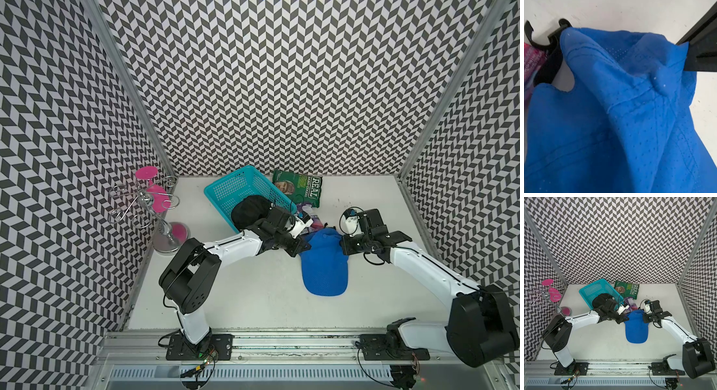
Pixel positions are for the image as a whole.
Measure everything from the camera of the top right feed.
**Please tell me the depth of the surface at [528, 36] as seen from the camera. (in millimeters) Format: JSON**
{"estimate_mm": 209}

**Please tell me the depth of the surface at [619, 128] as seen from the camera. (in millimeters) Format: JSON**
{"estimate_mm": 88}

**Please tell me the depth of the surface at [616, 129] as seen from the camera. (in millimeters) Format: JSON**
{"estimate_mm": 89}

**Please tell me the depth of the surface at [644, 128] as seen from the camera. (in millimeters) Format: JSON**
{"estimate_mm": 92}

